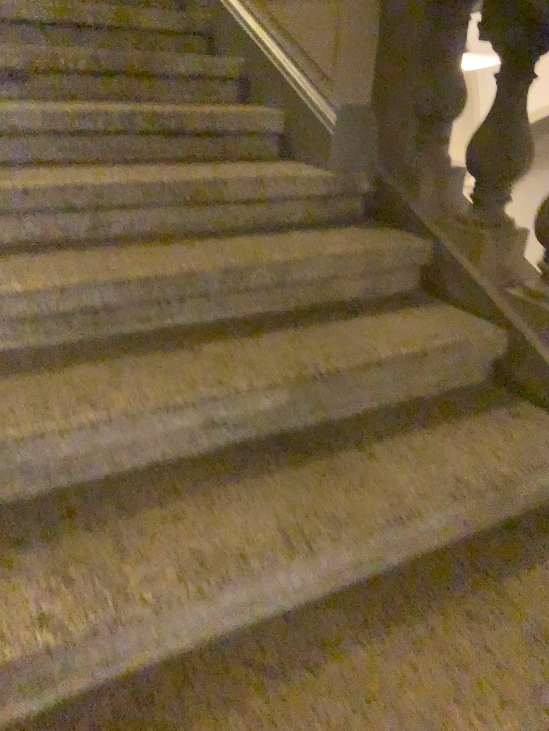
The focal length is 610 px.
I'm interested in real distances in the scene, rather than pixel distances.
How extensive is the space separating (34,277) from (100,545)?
62cm

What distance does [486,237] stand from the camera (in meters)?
1.73

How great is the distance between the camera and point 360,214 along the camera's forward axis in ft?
6.55

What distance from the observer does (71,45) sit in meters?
2.03

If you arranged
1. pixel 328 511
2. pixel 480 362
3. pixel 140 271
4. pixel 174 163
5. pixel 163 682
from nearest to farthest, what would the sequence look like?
pixel 163 682, pixel 328 511, pixel 140 271, pixel 480 362, pixel 174 163

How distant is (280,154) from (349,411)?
3.70 feet

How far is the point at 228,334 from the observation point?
149 centimetres

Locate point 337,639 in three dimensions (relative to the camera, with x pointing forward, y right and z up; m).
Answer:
(1.08, 0.11, -0.50)

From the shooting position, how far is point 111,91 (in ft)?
6.67

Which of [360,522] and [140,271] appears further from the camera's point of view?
[140,271]

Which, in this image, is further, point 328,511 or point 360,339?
point 360,339

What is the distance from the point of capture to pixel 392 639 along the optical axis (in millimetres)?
1063

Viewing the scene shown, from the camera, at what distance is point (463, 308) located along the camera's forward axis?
172 centimetres

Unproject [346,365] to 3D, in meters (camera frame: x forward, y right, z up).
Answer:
(1.40, 0.17, -0.02)

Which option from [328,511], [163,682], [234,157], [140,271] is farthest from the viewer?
[234,157]

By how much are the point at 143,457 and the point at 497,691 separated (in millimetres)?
766

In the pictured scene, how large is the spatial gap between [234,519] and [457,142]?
1226mm

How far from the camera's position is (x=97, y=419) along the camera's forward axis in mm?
1150

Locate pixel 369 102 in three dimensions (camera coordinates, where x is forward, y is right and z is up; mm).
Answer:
(1942, 303, 810)

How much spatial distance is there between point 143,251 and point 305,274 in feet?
1.45

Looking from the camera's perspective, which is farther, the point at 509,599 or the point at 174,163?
the point at 174,163

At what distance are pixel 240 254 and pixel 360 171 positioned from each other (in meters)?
0.66

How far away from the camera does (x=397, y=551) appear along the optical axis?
4.07 feet
